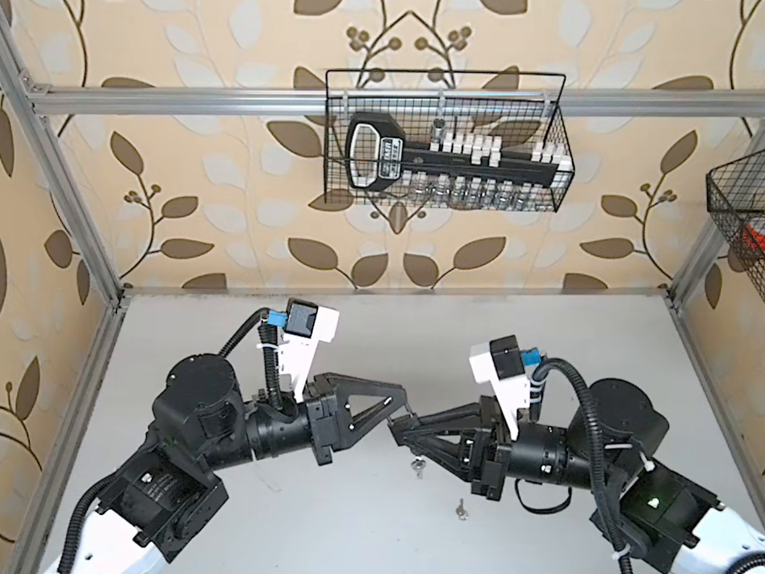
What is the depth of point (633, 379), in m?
1.090
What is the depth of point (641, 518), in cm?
51.7
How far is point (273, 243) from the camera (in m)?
1.182
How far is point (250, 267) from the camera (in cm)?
121.9
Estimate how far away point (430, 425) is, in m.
0.586
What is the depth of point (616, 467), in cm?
52.4
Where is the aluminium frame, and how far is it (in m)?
(104, 334), 1.231 m
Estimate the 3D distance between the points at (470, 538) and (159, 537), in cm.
55.2
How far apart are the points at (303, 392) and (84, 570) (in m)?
0.224
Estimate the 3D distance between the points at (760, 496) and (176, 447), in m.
0.971
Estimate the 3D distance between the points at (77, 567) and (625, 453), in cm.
45.4
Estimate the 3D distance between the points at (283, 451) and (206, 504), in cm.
8.5
